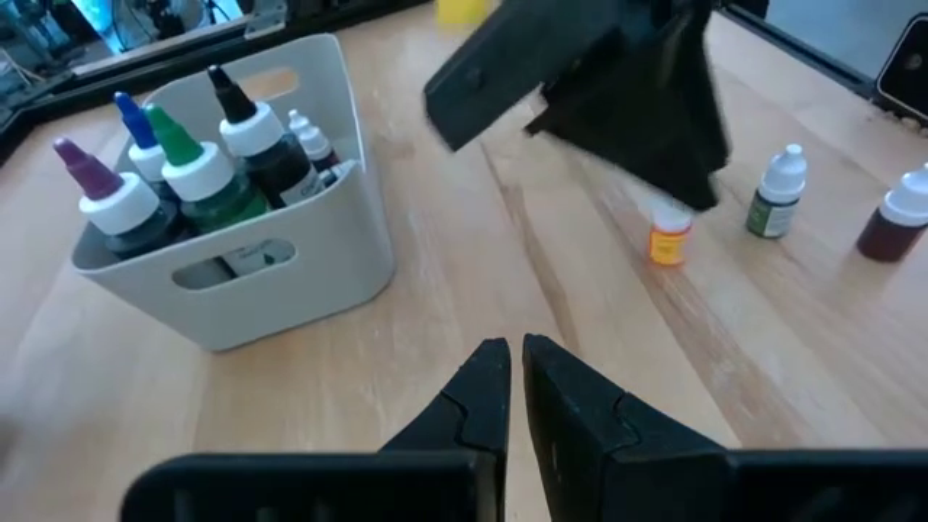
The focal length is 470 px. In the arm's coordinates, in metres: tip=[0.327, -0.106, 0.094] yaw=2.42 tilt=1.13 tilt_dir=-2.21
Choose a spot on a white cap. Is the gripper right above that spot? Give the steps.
White cap: pixel (118, 212)
Spot straight below the gripper: (542, 500)
Gap right in the picture ≈ -0.168 m
Gap up in the picture ≈ 0.097 m
Picture right, in the arm's axes = (cos(yaw), sin(yaw)) = (cos(2.42), sin(2.42)) = (-0.751, 0.661)
Picture up, in the arm's axes = (-sin(yaw), cos(yaw)) = (-0.661, -0.751)
Move = gap right × picture right + gap up × picture up = -0.168 × (-0.751, 0.661) + 0.097 × (-0.661, -0.751) = (0.062, -0.184) m
New position = tip + move = (0.327, -0.106) + (0.062, -0.184) = (0.389, -0.290) m
Distance to move = √(0.062² + (-0.184)²) = 0.194 m
Lined up (within 0.02 m)? 0.194 ≥ 0.02, so no
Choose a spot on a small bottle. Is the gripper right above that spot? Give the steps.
Small bottle: pixel (775, 203)
Spot straight below the gripper: (542, 500)
Gap right in the picture ≈ 0.126 m
Gap up in the picture ≈ 0.115 m
Picture right, in the arm's axes = (cos(yaw), sin(yaw)) = (cos(2.42), sin(2.42)) = (-0.751, 0.661)
Picture up, in the arm's axes = (-sin(yaw), cos(yaw)) = (-0.661, -0.751)
Move = gap right × picture right + gap up × picture up = 0.126 × (-0.751, 0.661) + 0.115 × (-0.661, -0.751) = (-0.171, -0.003) m
New position = tip + move = (0.327, -0.106) + (-0.171, -0.003) = (0.156, -0.109) m
Distance to move = √((-0.171)² + (-0.003)²) = 0.171 m
Lined up (within 0.02 m)? 0.171 ≥ 0.02, so no
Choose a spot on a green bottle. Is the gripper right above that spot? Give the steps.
Green bottle: pixel (221, 197)
Spot straight below the gripper: (542, 500)
Gap right in the picture ≈ -0.130 m
Gap up in the picture ≈ 0.112 m
Picture right, in the arm's axes = (cos(yaw), sin(yaw)) = (cos(2.42), sin(2.42)) = (-0.751, 0.661)
Picture up, in the arm's axes = (-sin(yaw), cos(yaw)) = (-0.661, -0.751)
Move = gap right × picture right + gap up × picture up = -0.130 × (-0.751, 0.661) + 0.112 × (-0.661, -0.751) = (0.024, -0.170) m
New position = tip + move = (0.327, -0.106) + (0.024, -0.170) = (0.351, -0.276) m
Distance to move = √(0.024² + (-0.170)²) = 0.172 m
Lined up (within 0.02 m)? 0.172 ≥ 0.02, so no
